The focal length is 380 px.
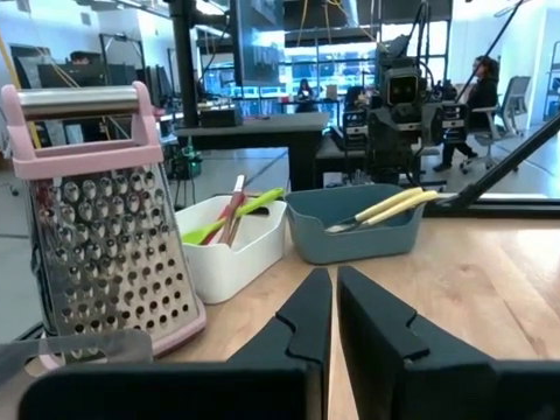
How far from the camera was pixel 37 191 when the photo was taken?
0.983 feet

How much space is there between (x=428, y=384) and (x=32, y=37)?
19.226 feet

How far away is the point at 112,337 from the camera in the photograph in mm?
281

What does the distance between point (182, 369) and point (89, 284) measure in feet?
1.08

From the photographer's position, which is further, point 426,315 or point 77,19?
point 77,19

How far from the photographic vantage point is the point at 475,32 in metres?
3.62

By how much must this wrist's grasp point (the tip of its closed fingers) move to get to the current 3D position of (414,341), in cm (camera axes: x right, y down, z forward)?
(0.9, 0.2, -4.7)

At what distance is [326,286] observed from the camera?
0.295ft

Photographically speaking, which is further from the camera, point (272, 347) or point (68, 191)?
point (68, 191)

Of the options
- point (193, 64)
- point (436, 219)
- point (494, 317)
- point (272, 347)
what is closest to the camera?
point (272, 347)

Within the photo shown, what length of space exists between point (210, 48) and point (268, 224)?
2.616 ft

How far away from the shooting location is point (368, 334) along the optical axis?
7.4cm

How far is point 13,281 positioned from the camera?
8.029ft

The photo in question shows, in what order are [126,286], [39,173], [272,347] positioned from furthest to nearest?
[126,286], [39,173], [272,347]

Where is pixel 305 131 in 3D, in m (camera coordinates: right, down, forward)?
(0.073, -0.227, 1.092)

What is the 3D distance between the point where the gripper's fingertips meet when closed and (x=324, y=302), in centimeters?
2.9

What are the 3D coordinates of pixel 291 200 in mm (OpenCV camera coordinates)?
(19, -17, 641)

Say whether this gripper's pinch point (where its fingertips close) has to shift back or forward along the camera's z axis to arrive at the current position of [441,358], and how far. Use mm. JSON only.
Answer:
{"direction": "back", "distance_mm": 52}

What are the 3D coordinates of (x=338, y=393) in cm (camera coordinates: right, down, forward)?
(4.9, 15.4, 31.2)

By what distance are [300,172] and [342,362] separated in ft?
2.69

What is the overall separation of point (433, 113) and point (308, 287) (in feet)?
1.69

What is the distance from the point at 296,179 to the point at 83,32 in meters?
4.92

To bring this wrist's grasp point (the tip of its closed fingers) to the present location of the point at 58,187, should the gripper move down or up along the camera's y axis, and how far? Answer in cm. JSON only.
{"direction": "up", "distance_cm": 3.8}

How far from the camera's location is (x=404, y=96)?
1.864ft

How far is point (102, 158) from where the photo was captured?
12.17 inches

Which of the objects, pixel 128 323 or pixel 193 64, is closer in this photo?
pixel 128 323

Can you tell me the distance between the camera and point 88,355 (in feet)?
0.92
